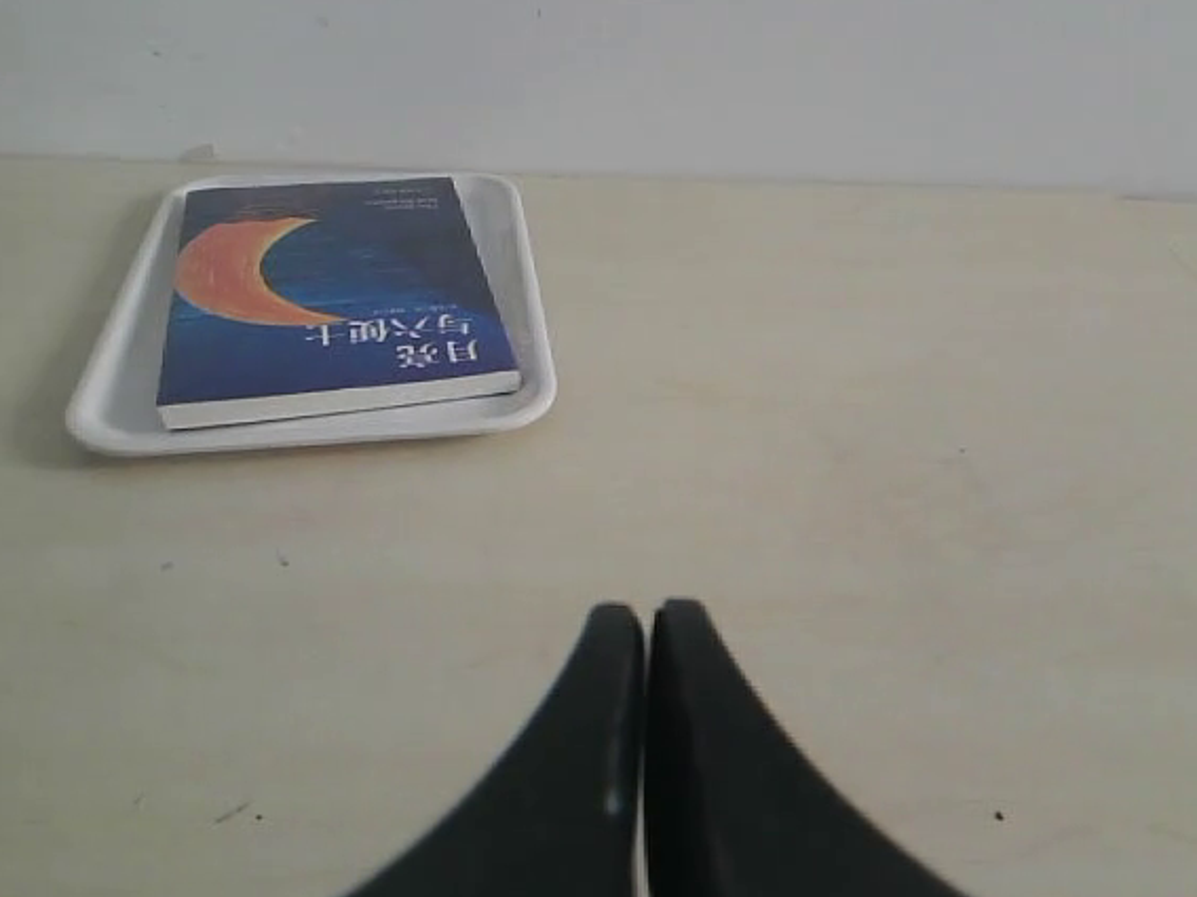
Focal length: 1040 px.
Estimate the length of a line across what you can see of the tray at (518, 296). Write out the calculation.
Actual size ≈ 19.8 cm
Edge pixels: (109, 321), (538, 294)
Size in the image = √((538 - 109)² + (321 - 294)²) = 430 px
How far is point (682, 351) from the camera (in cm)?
51.3
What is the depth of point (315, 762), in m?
0.309
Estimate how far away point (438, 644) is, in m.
0.350
